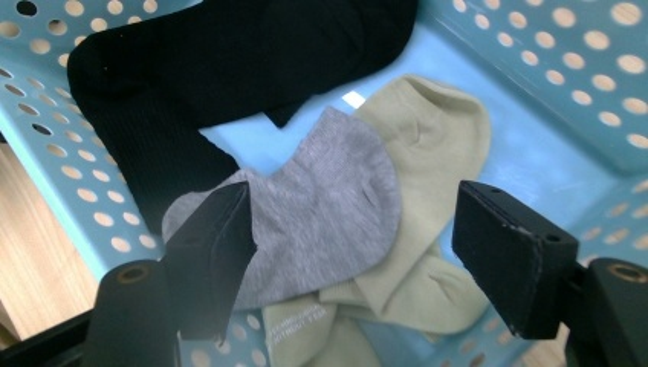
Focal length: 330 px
What's the straight distance from the spot at 422,256 over to the pale green ankle socks near 443,153, in centimetres? A rough figure will do. Write numbers in words.
Answer: six centimetres
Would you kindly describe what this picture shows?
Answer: Black, grey and pale green socks lie in a light blue plastic basket with round holes, with dark gripper fingers reaching in from the lower edge.
Would you say the spot at 399,282 lies more than 12 centimetres from where the camera is? (yes/no)
Answer: yes
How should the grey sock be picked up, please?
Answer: Pinch a fold of the fabric gently
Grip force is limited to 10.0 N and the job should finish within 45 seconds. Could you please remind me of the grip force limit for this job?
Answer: 10.0 N
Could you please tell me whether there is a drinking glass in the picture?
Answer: No, there is no drinking glass in view.
How far are the spot at 520,110 and the spot at 196,58 from each other, in centimetres? A rough figure will do. Write numbers in words.
Answer: twenty centimetres
the pale green ankle socks near 443,153 or the spot at 144,64 nearer to camera
Answer: the pale green ankle socks near 443,153
